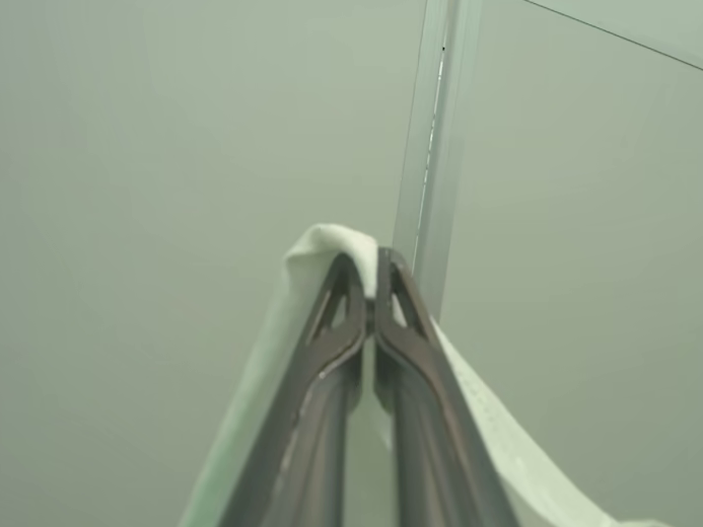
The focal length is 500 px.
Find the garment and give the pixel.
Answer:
[566, 517]

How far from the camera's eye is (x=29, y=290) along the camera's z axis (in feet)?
1.102

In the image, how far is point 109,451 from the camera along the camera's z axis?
0.357 m

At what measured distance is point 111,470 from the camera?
1.179ft

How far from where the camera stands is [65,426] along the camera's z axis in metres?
0.344

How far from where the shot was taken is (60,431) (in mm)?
343

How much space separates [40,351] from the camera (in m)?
0.337

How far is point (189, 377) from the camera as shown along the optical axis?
378 millimetres
